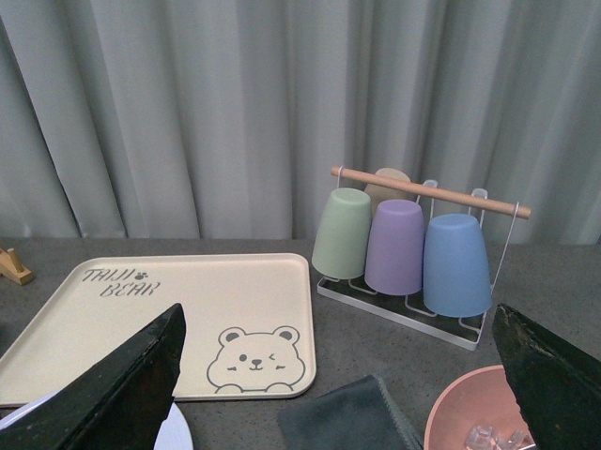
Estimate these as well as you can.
Calculate the distance from pixel column 525, row 189 to the cup stand located at column 404, row 315. I need it in cm. Digits only.
33.7
which one is more distant pixel column 375, row 410 or pixel column 76, row 316
pixel column 76, row 316
What's the camera's distance to the cup stand located at column 404, row 315? I need it in cm. Digits only.
50.6
